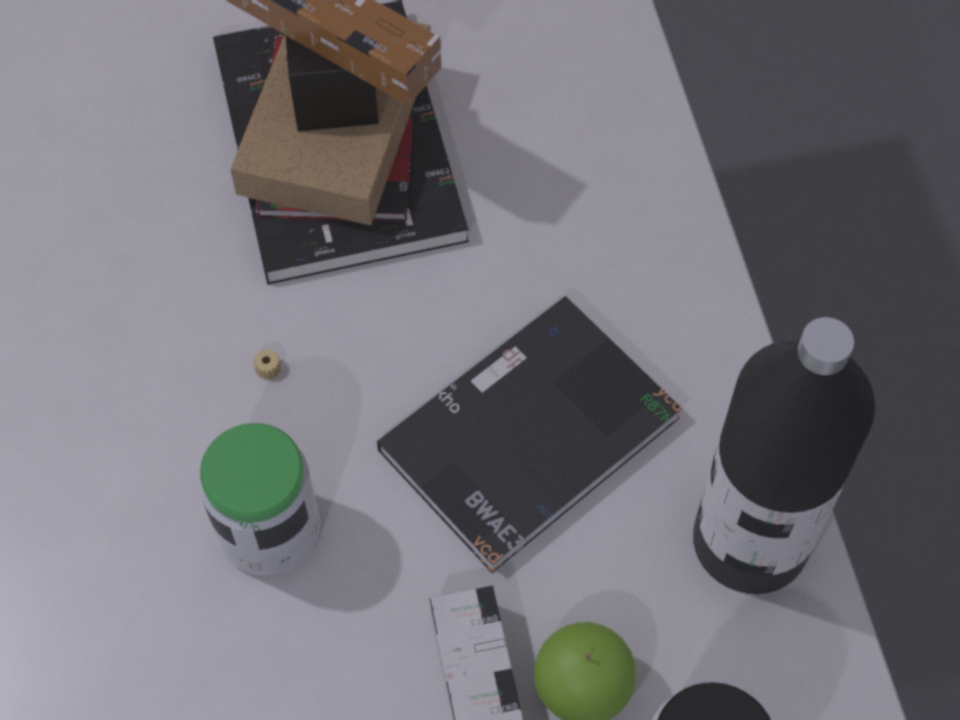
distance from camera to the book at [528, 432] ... 1.3 m
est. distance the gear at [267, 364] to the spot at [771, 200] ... 1.2 m
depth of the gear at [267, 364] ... 1.3 m
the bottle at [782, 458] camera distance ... 1.0 m
